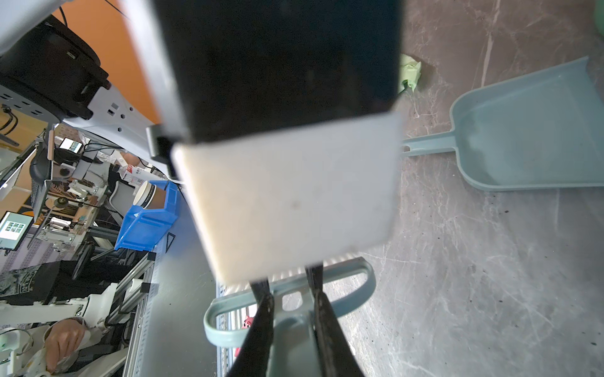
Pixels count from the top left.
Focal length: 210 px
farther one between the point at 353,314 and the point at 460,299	point at 353,314
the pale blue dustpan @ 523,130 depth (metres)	0.22
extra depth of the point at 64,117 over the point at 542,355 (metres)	0.11
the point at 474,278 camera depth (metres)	0.21
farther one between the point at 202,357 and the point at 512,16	point at 202,357
